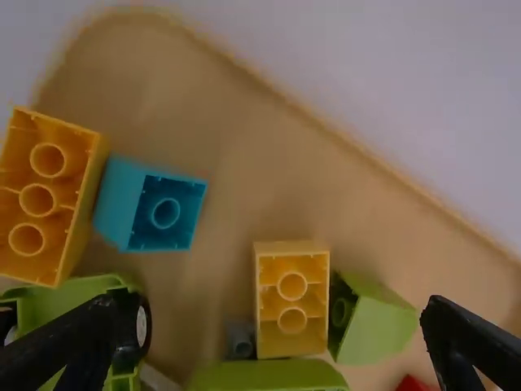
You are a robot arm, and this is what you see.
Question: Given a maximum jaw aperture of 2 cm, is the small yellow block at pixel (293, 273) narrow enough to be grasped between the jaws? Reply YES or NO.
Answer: NO

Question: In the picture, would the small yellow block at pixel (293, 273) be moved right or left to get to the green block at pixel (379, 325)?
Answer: Right

